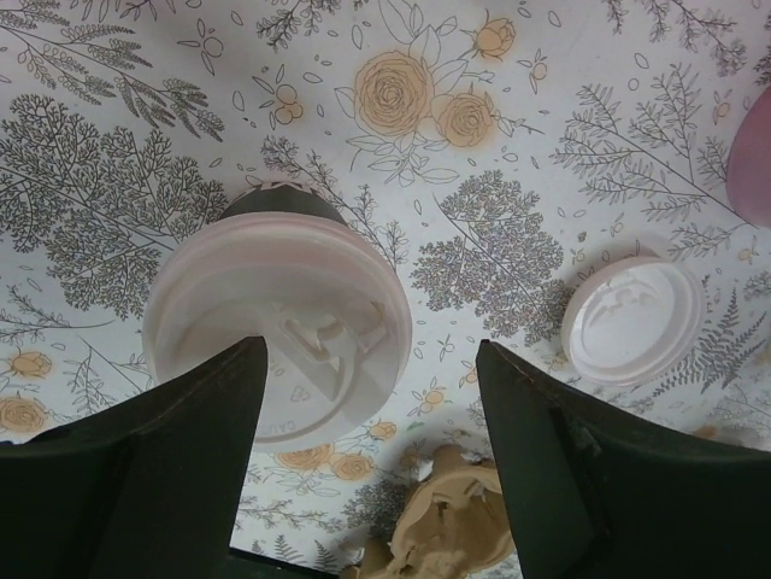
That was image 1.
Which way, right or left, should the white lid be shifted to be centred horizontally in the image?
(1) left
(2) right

(1)

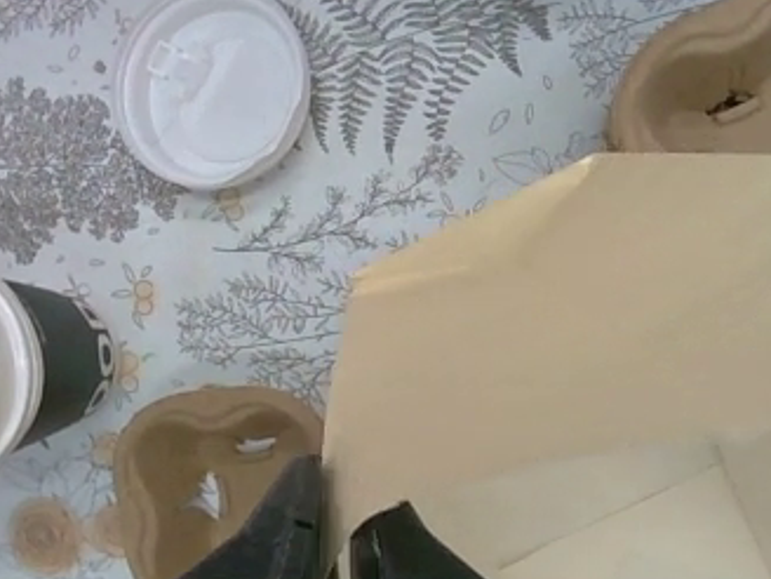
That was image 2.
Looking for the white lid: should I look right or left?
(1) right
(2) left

(2)

